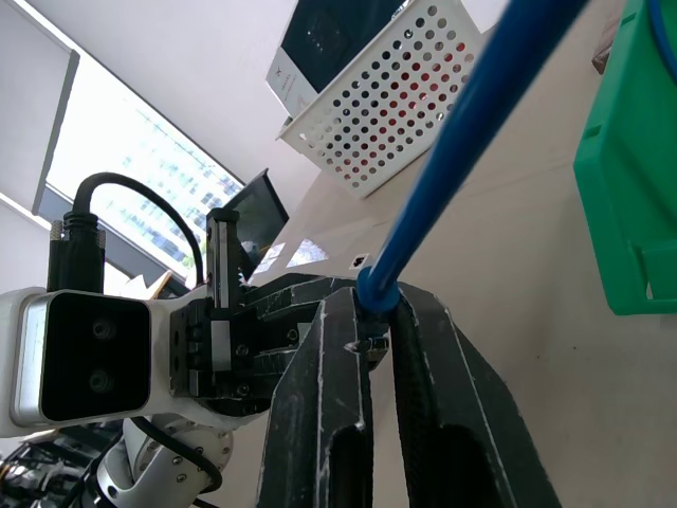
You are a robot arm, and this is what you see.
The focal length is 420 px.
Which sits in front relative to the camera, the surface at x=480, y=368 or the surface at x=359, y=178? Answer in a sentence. In this photo, of the surface at x=480, y=368 and the surface at x=359, y=178, the one closer to the camera is the surface at x=480, y=368.
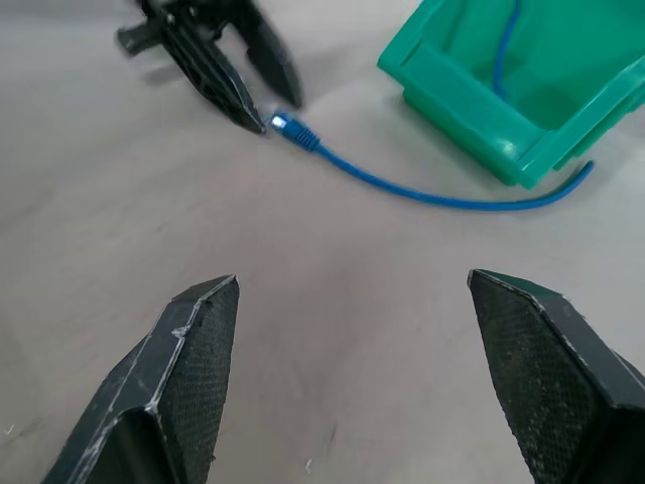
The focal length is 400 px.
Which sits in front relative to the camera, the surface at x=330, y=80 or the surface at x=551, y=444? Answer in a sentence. In this photo, of the surface at x=330, y=80 and the surface at x=551, y=444, the one closer to the camera is the surface at x=551, y=444.
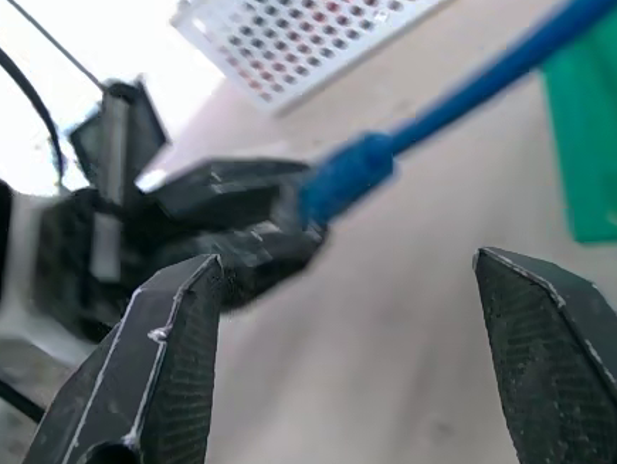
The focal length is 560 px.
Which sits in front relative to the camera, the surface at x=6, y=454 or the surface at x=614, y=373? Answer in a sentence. In this photo, of the surface at x=6, y=454 and the surface at x=614, y=373, the one closer to the camera is the surface at x=614, y=373.
